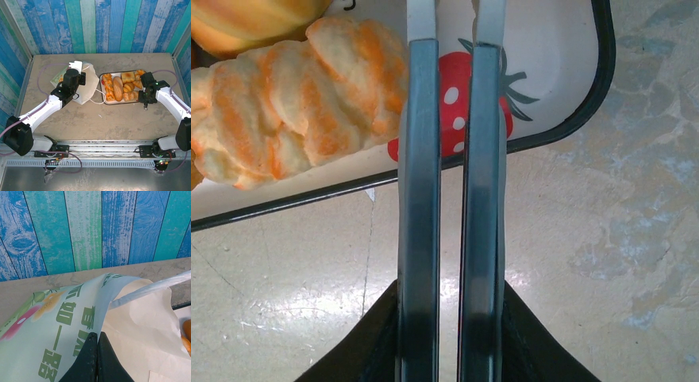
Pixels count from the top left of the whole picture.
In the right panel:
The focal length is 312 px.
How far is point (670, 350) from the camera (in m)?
0.208
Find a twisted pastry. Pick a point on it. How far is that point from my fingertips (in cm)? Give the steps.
Where the fingertips would meet: pixel (449, 295), depth ≈ 9.6 cm
Twisted pastry: pixel (295, 96), depth ≈ 12.8 cm
Forward = object depth - fingertip depth = 12.8 - 9.6 = 3.2 cm
Right of the fingertips ≈ -6.3 cm
Down from the fingertips ≈ -7.1 cm
Distance = √(forward² + right² + down²) = √(3.2² + (-6.3)² + (-7.1)²) = 10.0 cm
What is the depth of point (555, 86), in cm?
17.3
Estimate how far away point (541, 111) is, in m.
0.173
